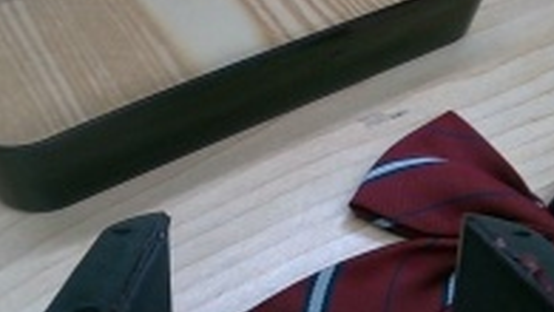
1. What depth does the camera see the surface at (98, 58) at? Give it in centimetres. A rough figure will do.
22cm
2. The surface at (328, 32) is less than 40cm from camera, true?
yes
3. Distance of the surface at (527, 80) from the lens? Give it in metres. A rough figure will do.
0.24m
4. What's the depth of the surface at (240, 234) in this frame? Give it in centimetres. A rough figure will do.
19cm
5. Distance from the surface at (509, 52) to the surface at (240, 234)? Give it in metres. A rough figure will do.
0.14m
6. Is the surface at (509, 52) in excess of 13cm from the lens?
yes
